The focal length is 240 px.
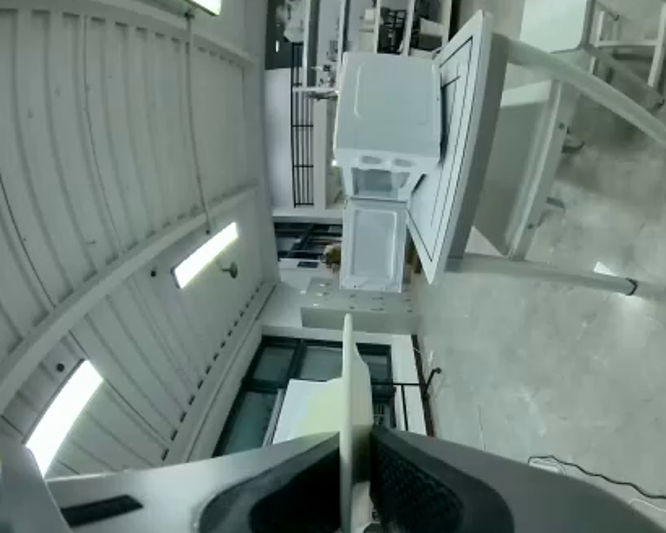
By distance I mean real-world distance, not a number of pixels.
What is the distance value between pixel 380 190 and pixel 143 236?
2.201 metres

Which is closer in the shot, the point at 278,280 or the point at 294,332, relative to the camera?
the point at 294,332

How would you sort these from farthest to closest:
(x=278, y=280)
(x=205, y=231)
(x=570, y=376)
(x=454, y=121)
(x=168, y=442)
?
(x=278, y=280)
(x=205, y=231)
(x=168, y=442)
(x=570, y=376)
(x=454, y=121)

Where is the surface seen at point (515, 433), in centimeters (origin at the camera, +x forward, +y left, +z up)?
(97.1, -105.2, -93.3)

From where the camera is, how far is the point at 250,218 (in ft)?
13.970

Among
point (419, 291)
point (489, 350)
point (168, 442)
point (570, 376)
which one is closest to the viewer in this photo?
point (570, 376)

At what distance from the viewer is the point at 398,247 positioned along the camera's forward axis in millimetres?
943

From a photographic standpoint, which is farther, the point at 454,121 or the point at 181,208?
the point at 181,208

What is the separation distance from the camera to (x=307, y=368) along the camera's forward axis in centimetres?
370.8

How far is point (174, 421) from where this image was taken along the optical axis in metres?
2.219

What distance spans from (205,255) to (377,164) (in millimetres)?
2348

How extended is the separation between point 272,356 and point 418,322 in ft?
8.138

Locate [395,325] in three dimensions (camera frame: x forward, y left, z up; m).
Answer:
(3.583, -0.956, -0.898)

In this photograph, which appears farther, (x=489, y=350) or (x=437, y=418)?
(x=437, y=418)

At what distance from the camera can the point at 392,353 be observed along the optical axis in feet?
11.453

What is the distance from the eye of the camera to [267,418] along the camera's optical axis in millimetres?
3022

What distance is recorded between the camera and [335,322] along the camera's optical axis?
12.226 ft

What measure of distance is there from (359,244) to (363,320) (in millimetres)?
2846

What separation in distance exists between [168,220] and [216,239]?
548 mm

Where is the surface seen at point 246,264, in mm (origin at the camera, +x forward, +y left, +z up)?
(4186, 1491, 65)

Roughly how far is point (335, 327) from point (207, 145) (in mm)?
3086

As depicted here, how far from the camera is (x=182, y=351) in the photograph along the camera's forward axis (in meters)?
2.532

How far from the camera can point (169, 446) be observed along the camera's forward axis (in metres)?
2.039
